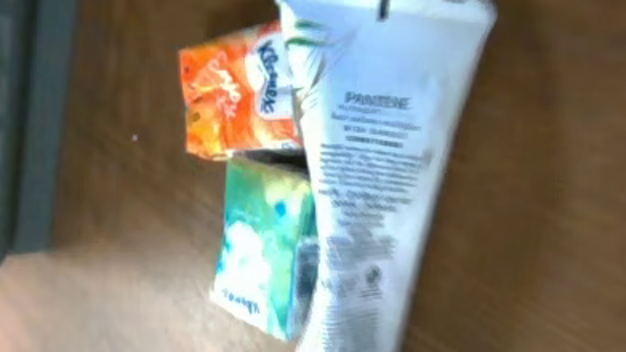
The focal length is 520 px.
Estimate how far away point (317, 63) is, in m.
0.177
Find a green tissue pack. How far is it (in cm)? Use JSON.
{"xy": [264, 282], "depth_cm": 22.9}
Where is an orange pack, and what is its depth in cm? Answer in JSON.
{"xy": [236, 79], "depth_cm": 23.3}
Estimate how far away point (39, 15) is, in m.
0.337
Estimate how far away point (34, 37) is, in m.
0.342
